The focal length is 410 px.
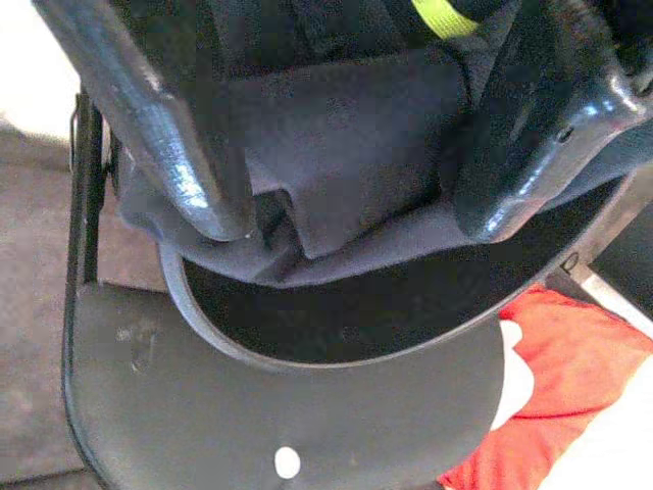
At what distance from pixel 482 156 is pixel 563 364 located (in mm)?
875

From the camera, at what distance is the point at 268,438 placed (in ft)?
1.01

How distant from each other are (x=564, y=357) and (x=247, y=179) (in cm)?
89.0

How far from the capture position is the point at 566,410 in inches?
32.82

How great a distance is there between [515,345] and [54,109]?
2.893 ft

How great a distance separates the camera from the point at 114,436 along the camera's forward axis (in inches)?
10.11

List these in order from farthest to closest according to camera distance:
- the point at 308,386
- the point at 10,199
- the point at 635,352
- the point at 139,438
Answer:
the point at 635,352 > the point at 10,199 > the point at 308,386 > the point at 139,438

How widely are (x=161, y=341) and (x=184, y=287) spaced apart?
146 millimetres

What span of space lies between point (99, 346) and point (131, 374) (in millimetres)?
28

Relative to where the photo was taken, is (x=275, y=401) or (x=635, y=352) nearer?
(x=275, y=401)

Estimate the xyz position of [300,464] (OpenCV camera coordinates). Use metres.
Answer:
(-0.021, 0.166, 0.313)

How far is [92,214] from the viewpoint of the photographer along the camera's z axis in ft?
0.98

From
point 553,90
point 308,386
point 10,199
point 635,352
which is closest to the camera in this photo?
point 553,90

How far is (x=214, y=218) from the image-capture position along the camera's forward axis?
0.08 m

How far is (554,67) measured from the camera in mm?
63

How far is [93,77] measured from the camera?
0.186ft

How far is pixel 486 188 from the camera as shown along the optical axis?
0.284ft

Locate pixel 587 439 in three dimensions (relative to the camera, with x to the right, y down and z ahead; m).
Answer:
(0.551, 0.398, 0.846)

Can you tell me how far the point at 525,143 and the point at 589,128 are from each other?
0.01 m

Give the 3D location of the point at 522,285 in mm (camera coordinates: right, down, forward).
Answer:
(158, 27, 325)

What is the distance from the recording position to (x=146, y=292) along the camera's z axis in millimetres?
302

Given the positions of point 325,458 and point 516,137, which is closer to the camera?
point 516,137

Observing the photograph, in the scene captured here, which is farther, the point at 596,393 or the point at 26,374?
the point at 596,393
